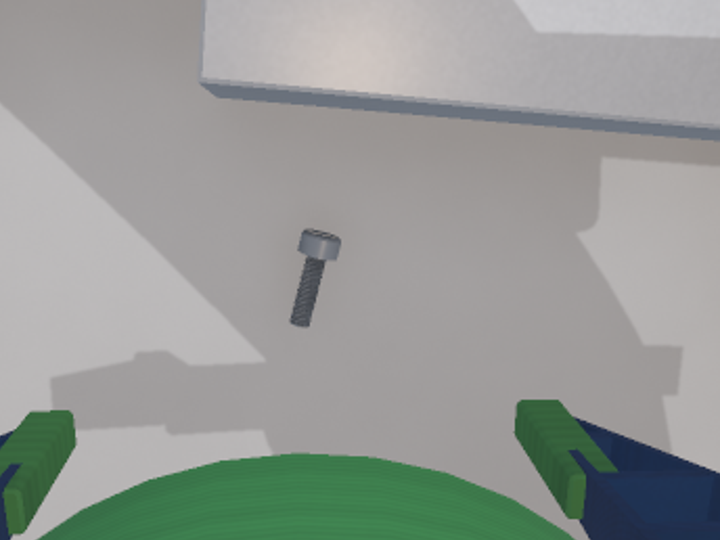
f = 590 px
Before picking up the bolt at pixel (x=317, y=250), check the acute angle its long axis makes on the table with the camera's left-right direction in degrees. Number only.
75

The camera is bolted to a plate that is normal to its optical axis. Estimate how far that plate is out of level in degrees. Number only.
20

